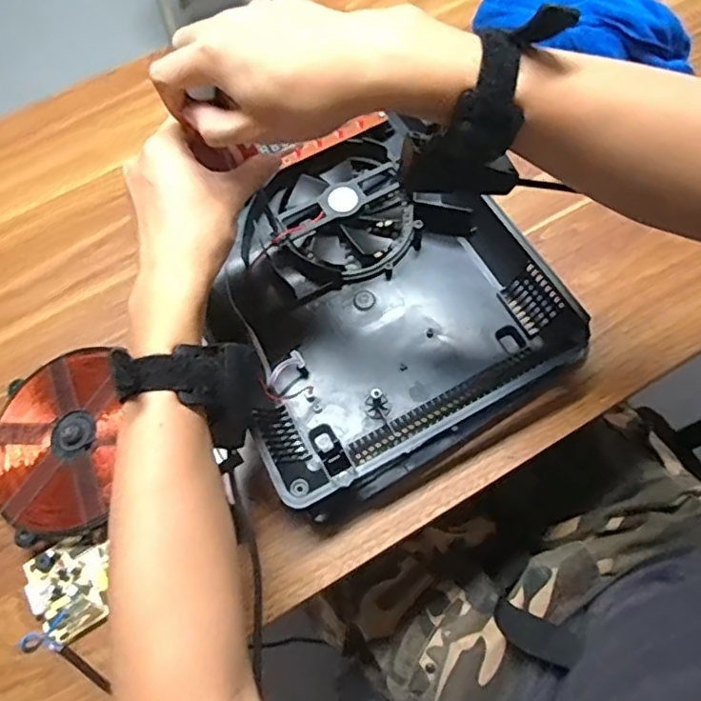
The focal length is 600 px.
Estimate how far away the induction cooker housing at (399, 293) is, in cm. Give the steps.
Endpoints: (265, 470), (550, 267)
True size: about 30.2 cm
Size in the image = sqrt((550 - 265)^2 + (470 - 267)^2) = 350 px
Distance = focal length * true size / size in the image = 600 * 30.2 / 350 = 51.8 cm
